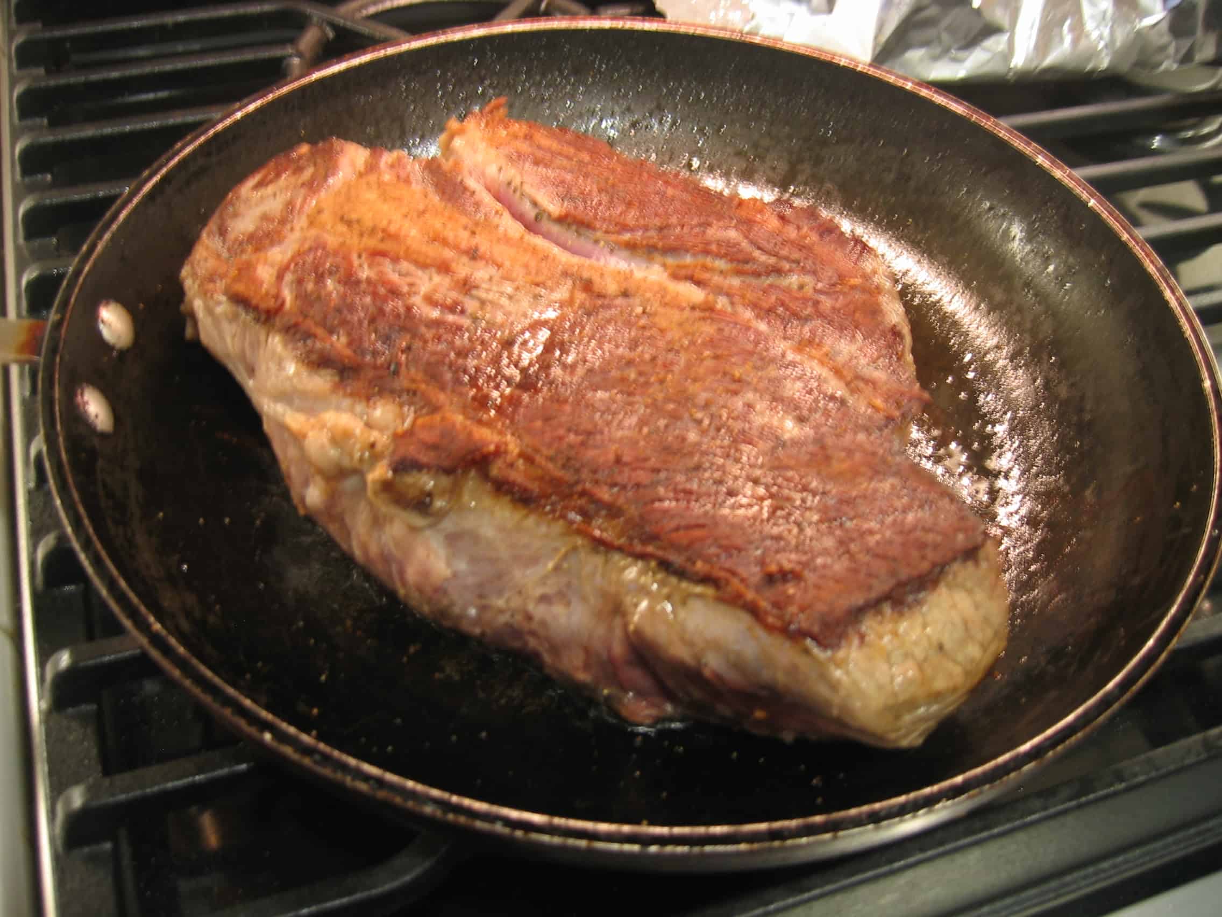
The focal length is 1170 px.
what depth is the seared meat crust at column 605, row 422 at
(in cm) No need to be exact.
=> 28
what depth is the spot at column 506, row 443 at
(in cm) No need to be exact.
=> 27
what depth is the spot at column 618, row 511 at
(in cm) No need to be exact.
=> 27
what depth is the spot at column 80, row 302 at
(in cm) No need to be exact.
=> 30
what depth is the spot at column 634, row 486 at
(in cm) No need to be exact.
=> 27
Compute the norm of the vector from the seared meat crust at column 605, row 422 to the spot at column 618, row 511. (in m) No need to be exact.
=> 0.02
